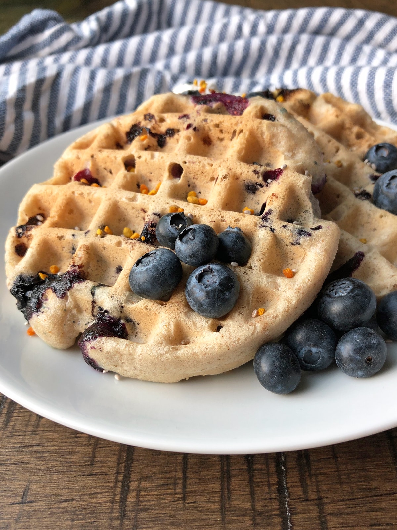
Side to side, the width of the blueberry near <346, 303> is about 1.7 cm.
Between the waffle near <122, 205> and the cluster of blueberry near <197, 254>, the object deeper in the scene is the waffle.
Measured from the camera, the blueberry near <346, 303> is 19.4 cm away.
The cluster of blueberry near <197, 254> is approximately 3.1 cm in width.
